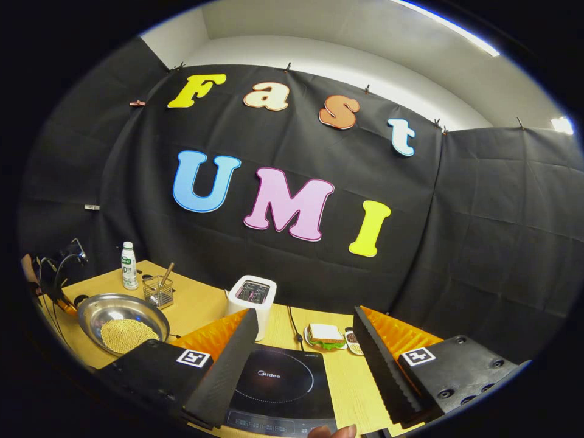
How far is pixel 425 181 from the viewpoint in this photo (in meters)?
0.942

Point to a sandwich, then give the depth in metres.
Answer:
(325, 336), 0.489 metres

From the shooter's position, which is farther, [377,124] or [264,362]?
[377,124]

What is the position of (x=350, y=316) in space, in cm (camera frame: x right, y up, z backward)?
(24.7, -47.6, -72.2)

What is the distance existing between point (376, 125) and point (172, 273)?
4.576 feet

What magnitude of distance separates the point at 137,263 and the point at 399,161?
150.4 cm

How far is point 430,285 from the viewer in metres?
0.816

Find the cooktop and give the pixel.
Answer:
(280, 380)

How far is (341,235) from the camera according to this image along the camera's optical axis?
2.945 ft

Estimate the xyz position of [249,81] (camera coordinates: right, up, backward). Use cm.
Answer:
(-25.7, 88.9, -84.1)

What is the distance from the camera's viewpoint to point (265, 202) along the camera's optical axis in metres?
0.866

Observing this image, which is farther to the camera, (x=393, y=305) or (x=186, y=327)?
(x=393, y=305)

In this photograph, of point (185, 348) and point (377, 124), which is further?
point (377, 124)

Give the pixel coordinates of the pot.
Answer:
(121, 325)

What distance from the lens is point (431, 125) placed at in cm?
97.4

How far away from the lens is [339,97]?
90.5cm

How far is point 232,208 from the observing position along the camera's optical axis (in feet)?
2.818

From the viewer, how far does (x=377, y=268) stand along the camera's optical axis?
91.9cm

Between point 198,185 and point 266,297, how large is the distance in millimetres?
646

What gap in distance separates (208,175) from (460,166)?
1.436 m
